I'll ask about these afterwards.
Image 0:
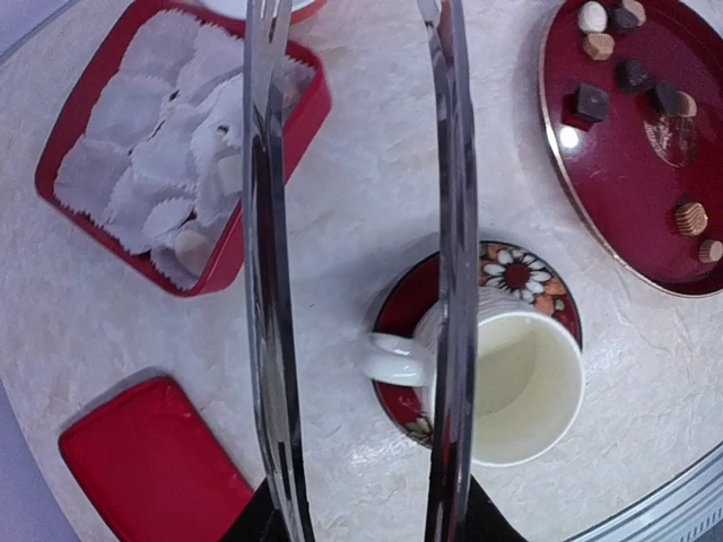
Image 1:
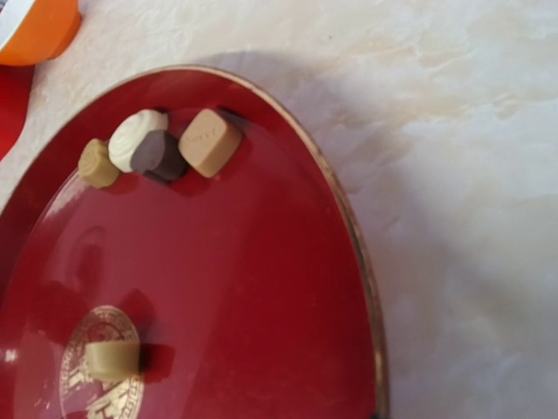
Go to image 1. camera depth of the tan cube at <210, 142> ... 0.19 meters
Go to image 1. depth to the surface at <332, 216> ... 0.15 meters
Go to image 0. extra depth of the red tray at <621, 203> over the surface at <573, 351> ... 0.08 meters
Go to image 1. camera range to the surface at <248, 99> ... 0.17 meters
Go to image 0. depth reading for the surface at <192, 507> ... 0.30 meters
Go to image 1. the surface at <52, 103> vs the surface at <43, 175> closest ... the surface at <43, 175>
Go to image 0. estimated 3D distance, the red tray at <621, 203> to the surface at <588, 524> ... 0.30 meters
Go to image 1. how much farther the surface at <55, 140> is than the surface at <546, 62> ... 0.13 meters
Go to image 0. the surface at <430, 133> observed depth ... 0.28 meters
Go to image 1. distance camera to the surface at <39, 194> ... 0.28 meters
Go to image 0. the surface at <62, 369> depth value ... 0.30 meters
